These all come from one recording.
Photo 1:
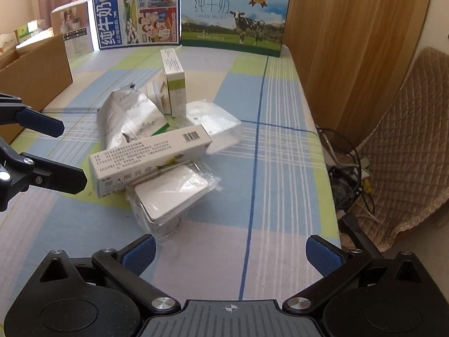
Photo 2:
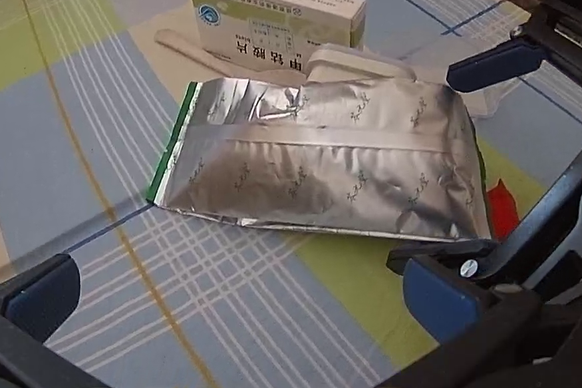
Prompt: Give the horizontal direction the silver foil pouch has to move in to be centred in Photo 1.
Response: Right

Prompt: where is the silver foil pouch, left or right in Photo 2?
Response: Right

